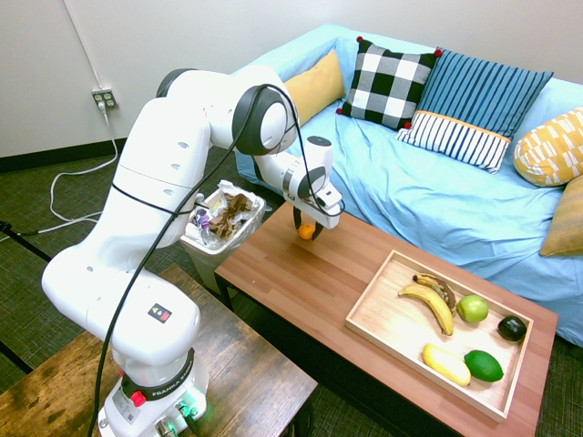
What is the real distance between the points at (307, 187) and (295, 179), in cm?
3.5
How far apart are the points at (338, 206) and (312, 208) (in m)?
0.079
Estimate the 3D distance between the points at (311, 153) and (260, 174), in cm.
14.2
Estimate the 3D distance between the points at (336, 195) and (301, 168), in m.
0.174
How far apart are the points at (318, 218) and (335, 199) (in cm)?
9.4
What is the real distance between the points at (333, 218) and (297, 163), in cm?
21.7
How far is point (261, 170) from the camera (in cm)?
94.0
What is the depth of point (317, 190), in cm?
94.8
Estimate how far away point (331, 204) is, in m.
1.029
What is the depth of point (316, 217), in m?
1.105
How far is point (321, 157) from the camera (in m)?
0.946
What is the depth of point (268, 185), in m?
0.975
